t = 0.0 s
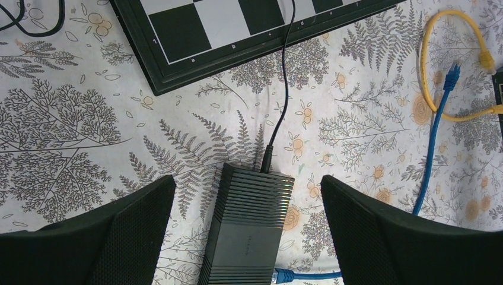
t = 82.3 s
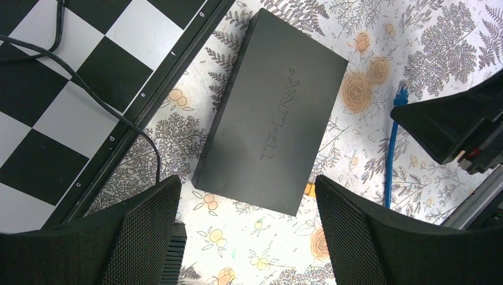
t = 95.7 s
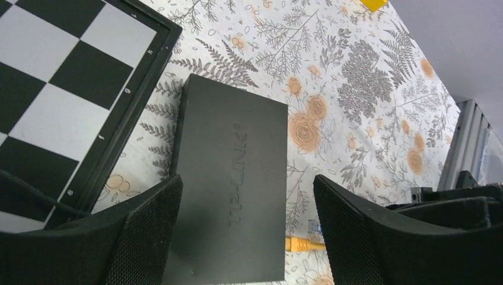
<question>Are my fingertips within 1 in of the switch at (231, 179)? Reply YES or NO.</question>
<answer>NO</answer>
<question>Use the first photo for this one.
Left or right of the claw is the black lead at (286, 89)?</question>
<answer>right</answer>
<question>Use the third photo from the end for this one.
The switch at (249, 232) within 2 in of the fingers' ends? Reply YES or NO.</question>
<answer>NO</answer>
